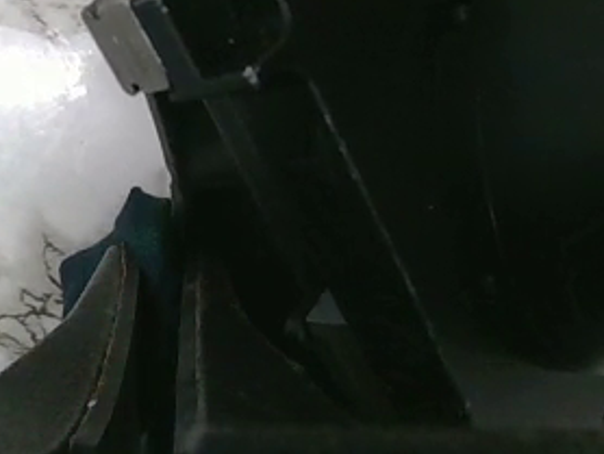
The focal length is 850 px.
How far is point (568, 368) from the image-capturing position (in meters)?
0.096

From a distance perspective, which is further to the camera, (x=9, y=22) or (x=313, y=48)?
(x=9, y=22)

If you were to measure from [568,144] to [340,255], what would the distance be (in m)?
0.023

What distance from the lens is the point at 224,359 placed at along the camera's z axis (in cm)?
9.6

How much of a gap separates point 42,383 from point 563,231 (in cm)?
5.3

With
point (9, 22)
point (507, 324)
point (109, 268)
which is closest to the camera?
point (507, 324)

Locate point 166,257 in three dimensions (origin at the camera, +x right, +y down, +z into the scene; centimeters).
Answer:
(-2.2, 0.5, 13.3)

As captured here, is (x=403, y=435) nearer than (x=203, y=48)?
Yes

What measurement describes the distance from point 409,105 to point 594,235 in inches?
0.80

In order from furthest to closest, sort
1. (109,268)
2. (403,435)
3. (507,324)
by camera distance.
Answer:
(109,268) → (507,324) → (403,435)

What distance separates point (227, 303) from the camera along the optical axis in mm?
116

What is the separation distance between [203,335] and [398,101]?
3.8 centimetres

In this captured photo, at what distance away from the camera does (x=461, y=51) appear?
86 millimetres

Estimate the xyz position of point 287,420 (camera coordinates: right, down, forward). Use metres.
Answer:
(-0.001, 0.017, 0.078)

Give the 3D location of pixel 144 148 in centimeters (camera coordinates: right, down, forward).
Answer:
(-3.6, -1.8, 19.2)

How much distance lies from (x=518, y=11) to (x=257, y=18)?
2.7 cm

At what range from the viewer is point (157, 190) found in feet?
0.635

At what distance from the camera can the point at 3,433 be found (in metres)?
0.072

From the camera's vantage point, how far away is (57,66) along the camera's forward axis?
0.609ft

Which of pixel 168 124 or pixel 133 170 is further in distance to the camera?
pixel 133 170

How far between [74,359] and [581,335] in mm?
53

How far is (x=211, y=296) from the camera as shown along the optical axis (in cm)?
11.8

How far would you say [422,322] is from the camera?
86mm
